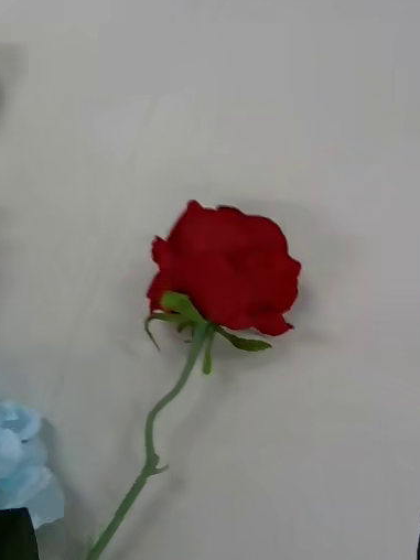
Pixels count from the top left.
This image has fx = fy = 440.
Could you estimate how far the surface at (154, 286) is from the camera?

The depth is 8.8 in.

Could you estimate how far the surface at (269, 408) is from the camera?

The depth is 9.8 in.

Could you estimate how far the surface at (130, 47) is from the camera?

The depth is 13.6 in.

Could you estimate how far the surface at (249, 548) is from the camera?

The depth is 9.0 in.

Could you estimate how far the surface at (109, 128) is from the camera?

The depth is 12.9 in.

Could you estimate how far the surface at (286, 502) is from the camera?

The depth is 9.1 in.

